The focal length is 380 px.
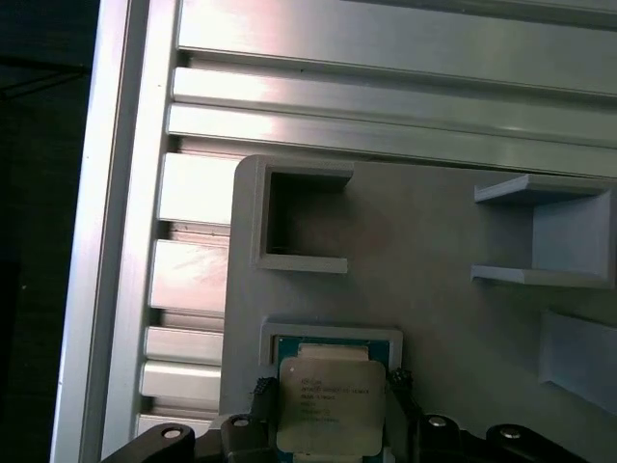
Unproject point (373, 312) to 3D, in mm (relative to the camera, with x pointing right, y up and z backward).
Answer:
(29, -33, -169)

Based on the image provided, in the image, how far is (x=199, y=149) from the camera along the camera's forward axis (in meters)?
0.178

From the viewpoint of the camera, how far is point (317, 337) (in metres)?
0.156

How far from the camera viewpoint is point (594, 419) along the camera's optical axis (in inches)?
6.71

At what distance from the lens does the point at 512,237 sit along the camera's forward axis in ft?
0.558

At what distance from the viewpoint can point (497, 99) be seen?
0.589 ft

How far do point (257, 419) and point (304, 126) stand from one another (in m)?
0.123

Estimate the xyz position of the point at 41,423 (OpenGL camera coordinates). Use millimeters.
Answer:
(-686, -484, -976)

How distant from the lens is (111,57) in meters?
0.173

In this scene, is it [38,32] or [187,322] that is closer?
[187,322]

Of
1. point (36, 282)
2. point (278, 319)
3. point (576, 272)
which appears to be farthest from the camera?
point (36, 282)

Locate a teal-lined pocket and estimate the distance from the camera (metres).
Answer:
(333, 338), 0.157 metres

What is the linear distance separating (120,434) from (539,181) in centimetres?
20.3

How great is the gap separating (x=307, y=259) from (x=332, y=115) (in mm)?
81

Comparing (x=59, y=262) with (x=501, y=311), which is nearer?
(x=501, y=311)

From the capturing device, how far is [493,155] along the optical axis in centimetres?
17.7

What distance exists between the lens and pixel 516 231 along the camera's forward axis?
17.0 centimetres

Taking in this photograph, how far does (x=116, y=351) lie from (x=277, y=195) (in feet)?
0.337
